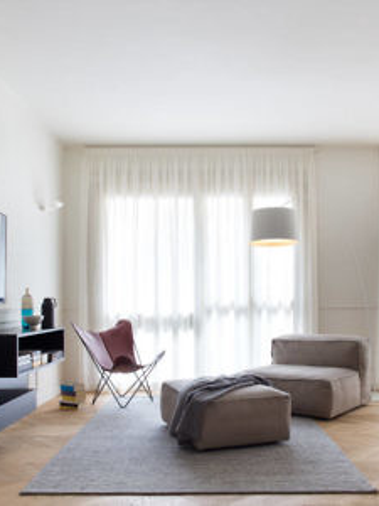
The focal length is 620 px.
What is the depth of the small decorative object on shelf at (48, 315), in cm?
528.1
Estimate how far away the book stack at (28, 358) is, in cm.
457.0
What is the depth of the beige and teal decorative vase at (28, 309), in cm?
502.9
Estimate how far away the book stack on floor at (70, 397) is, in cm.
566.0
